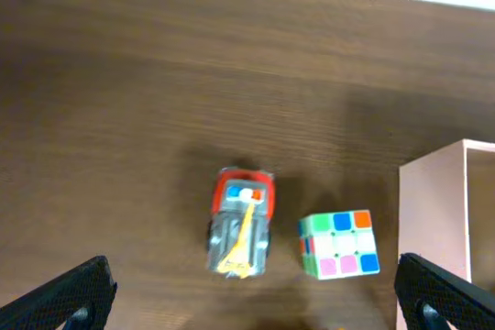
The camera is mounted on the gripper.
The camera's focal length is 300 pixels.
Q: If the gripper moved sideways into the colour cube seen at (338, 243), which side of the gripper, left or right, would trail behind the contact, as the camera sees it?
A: left
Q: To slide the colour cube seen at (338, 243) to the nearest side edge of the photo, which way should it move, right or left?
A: right
